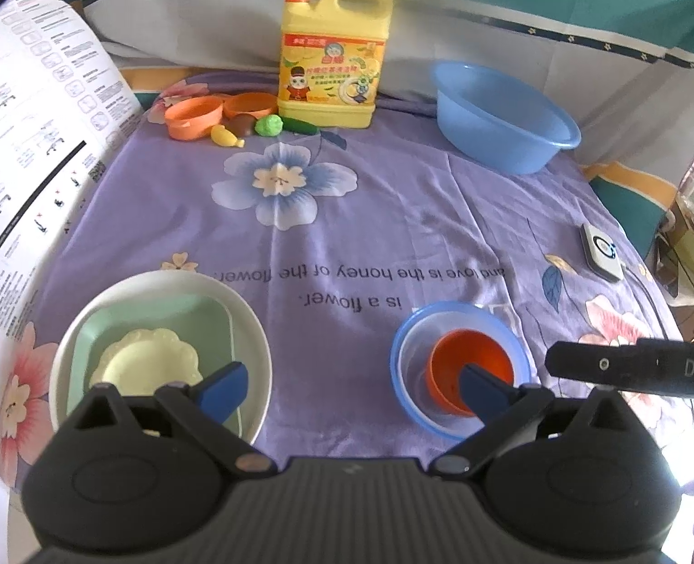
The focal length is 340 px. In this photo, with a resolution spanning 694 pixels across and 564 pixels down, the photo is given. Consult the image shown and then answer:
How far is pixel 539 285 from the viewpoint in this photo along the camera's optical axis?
0.323 m

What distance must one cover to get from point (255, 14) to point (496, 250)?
20.86 inches

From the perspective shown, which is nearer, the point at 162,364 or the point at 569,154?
the point at 162,364

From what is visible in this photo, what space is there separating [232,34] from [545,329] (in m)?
0.625

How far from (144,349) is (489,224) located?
0.380 meters

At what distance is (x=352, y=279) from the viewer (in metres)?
0.299

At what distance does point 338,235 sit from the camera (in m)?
0.333

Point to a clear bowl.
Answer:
(410,360)

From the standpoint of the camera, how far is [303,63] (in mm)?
395

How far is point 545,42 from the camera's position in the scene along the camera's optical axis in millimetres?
433

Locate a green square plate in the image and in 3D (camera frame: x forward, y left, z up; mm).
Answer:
[167,319], at (240, 142, -30)

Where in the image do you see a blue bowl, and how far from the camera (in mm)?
(440,310), 239 mm

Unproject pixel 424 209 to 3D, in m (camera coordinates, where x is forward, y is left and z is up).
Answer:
(0.377, -0.089, 0.083)

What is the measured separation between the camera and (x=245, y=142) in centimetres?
43.0

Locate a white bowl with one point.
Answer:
(167,283)

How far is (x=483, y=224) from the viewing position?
37.6 centimetres

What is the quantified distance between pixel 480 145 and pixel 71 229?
1.860 ft

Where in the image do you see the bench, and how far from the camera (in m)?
(394,210), 0.369 m

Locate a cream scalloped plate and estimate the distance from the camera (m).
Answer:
(144,360), 0.217 m

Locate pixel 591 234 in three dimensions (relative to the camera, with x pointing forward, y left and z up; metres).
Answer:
(0.379, -0.341, 0.067)

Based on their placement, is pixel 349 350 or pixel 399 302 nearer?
pixel 349 350

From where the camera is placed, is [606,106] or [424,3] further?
[606,106]

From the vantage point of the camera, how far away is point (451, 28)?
465 mm
